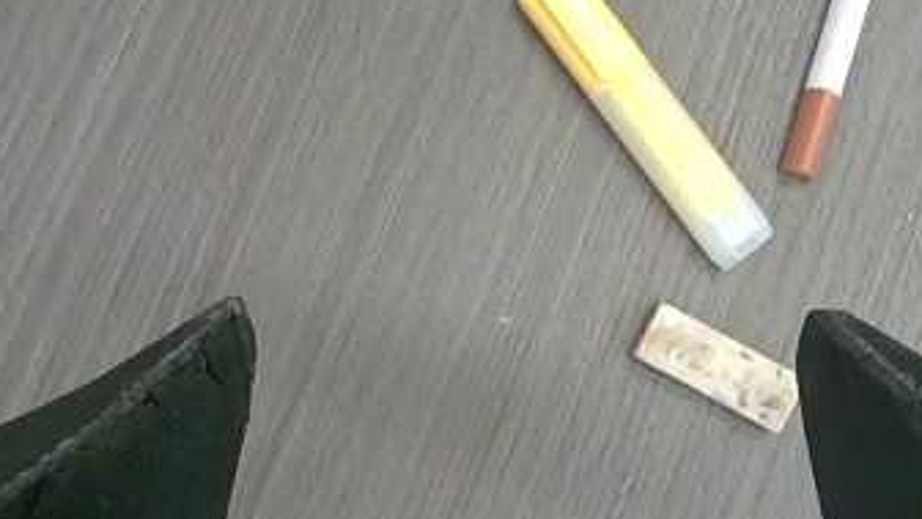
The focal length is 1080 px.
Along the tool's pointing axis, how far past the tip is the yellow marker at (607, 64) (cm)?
18.0 cm

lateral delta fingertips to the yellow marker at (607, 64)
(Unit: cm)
right: 2.1 cm

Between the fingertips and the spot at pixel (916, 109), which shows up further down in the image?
the fingertips

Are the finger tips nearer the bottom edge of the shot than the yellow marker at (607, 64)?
yes

